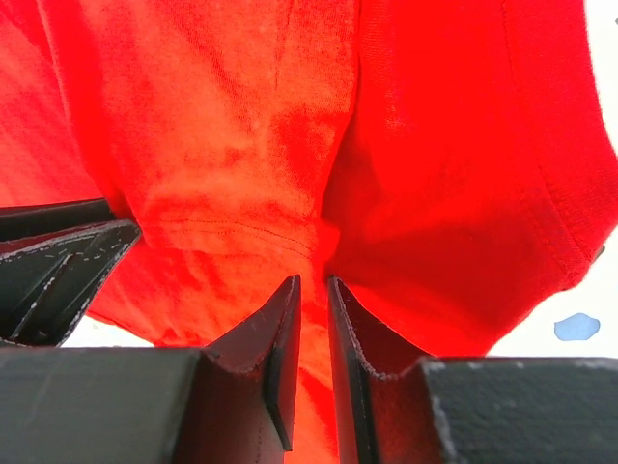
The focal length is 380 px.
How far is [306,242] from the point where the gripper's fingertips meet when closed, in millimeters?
18

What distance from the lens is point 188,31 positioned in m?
0.141

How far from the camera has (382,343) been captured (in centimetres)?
8.1

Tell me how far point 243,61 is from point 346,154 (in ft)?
0.163

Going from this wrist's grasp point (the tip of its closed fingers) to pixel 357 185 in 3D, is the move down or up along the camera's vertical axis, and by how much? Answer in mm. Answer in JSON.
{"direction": "up", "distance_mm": 37}

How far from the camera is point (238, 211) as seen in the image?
0.562 ft

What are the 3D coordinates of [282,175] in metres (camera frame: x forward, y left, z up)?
(0.140, 0.013, 0.023)

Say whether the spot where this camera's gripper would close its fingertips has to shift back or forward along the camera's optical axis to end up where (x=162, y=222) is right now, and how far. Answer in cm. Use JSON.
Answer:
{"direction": "forward", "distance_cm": 5.3}

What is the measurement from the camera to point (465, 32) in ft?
0.326

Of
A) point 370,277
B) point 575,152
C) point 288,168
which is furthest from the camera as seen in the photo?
point 370,277

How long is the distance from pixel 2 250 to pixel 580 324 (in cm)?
24.7

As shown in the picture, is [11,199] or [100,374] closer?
[100,374]

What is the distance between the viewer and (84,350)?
34mm

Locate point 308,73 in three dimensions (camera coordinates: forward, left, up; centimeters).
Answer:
(12.1, 0.3, 5.3)

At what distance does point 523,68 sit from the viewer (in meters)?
0.098

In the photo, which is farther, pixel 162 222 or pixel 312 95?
pixel 162 222

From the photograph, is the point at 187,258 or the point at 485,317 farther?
the point at 187,258

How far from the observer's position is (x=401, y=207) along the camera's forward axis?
134 millimetres

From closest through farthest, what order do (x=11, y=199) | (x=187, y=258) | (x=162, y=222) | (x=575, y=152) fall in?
(x=575, y=152) → (x=162, y=222) → (x=187, y=258) → (x=11, y=199)

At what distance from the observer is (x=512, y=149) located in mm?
108

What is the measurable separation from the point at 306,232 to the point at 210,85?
0.227 ft

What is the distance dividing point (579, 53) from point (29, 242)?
0.230m

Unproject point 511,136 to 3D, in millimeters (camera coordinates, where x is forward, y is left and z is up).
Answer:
(107, -55, 29)

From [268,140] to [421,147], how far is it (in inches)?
2.16

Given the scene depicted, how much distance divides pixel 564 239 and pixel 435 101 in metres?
0.057

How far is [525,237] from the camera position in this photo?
0.388ft

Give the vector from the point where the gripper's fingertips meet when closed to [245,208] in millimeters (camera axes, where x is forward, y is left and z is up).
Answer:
(17, 30, 31)
